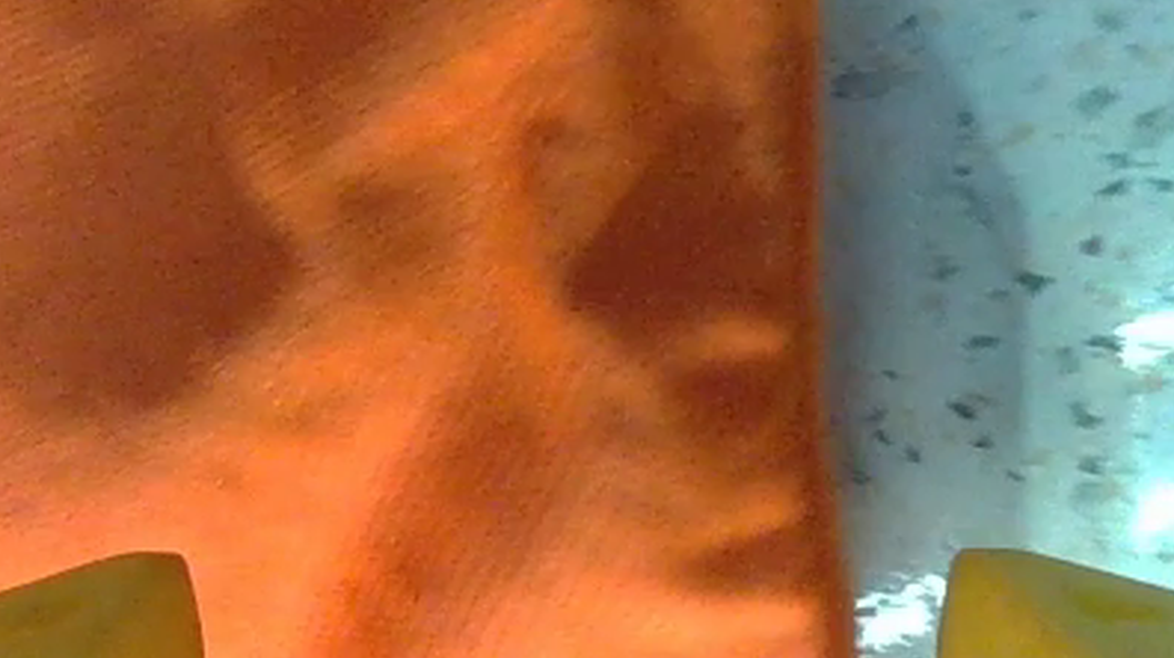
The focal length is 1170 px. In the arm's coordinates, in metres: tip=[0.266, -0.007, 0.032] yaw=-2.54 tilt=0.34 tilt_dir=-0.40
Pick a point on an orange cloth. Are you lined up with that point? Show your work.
Orange cloth: pixel (206, 48)
Spot straight below the gripper: (597, 521)
Gap right in the picture ≈ -0.039 m
Gap up in the picture ≈ 0.045 m
Picture right, in the arm's axes = (cos(yaw), sin(yaw)) = (cos(-2.54), sin(-2.54)) = (-0.824, -0.566)
Picture up, in the arm's axes = (-sin(yaw), cos(yaw)) = (0.566, -0.824)
Move = gap right × picture right + gap up × picture up = -0.039 × (-0.824, -0.566) + 0.045 × (0.566, -0.824) = (0.058, -0.015) m
Goal = tip + move = (0.266, -0.007) + (0.058, -0.015) = (0.324, -0.022) m
Distance to move = √(0.058² + (-0.015)²) = 0.060 m
Lined up (within 0.02 m)? 0.060 ≥ 0.02, so no
